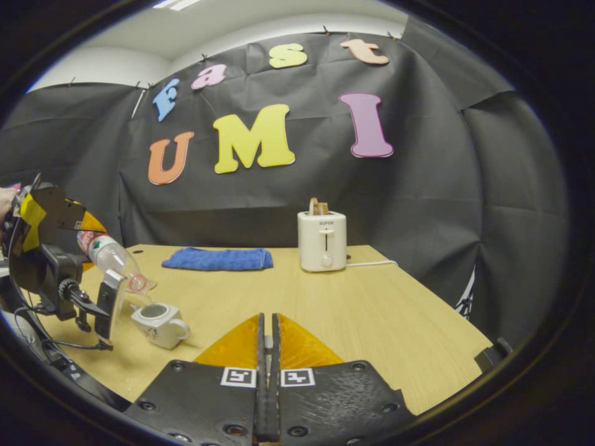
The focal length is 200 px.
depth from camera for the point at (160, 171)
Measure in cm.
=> approx. 82.5 centimeters
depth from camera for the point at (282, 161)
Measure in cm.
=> approx. 70.9 centimeters
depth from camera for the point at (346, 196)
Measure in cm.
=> approx. 68.2 centimeters
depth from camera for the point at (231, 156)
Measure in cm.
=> approx. 75.4 centimeters
